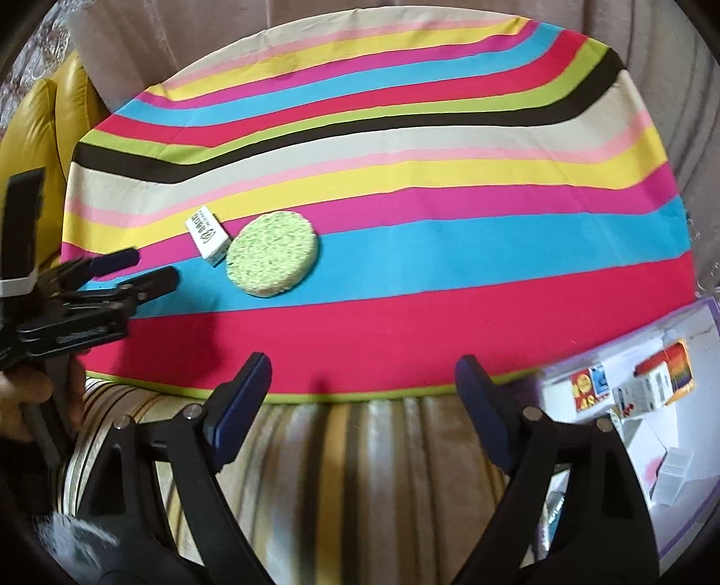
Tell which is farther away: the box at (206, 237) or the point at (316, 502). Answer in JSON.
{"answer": "box at (206, 237)"}
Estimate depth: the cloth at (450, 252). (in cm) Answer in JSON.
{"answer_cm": 20.3}
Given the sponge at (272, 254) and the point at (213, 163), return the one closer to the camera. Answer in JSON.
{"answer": "sponge at (272, 254)"}
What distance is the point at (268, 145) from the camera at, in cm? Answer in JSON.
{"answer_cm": 34.1}
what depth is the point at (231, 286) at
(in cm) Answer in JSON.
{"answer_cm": 21.7}
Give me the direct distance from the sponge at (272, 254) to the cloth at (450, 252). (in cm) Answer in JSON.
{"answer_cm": 13.6}
